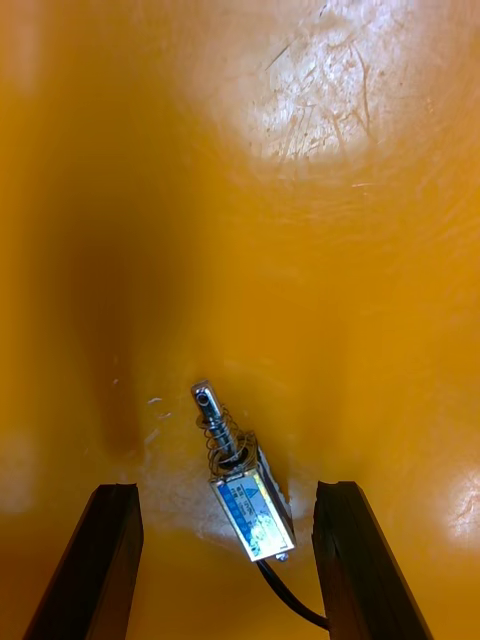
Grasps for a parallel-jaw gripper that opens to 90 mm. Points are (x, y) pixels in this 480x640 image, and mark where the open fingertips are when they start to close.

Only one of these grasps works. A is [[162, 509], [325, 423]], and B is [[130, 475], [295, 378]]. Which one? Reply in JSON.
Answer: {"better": "A", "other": "slips"}

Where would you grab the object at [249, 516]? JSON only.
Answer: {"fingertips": [[182, 493], [302, 442]]}

